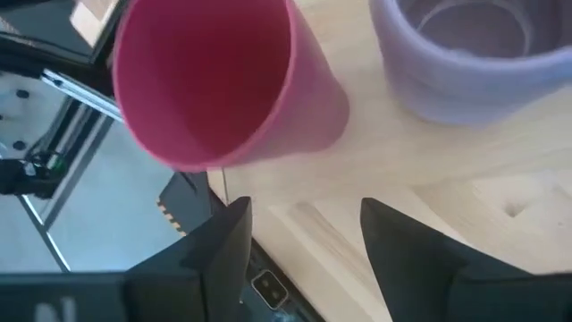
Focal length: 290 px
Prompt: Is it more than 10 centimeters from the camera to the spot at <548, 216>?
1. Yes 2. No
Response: 1.

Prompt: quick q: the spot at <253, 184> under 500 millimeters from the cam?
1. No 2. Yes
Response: 2.

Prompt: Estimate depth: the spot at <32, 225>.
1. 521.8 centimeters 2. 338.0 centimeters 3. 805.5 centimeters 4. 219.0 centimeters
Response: 4.

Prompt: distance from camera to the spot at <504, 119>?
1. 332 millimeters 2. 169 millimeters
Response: 2.

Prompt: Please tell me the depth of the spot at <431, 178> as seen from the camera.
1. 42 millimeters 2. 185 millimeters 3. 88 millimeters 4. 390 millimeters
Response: 2.

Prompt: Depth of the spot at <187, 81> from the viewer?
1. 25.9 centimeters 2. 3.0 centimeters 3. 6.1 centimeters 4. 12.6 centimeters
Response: 4.

